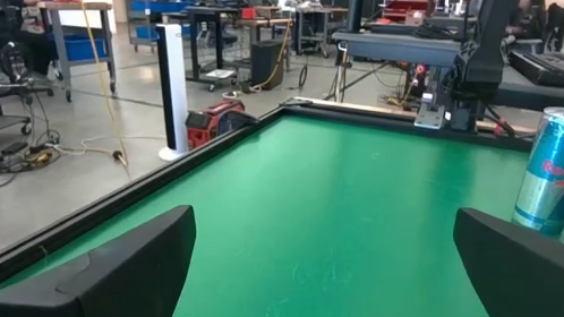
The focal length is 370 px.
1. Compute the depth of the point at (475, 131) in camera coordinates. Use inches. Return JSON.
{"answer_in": 27.5}
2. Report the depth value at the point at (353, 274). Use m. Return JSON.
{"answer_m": 0.340}
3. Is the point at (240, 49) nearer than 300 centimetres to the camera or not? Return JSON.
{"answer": false}
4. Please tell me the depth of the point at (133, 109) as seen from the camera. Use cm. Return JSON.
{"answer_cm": 336.5}
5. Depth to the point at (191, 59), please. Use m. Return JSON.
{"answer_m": 4.126}
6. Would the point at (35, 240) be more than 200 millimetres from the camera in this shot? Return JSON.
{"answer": true}
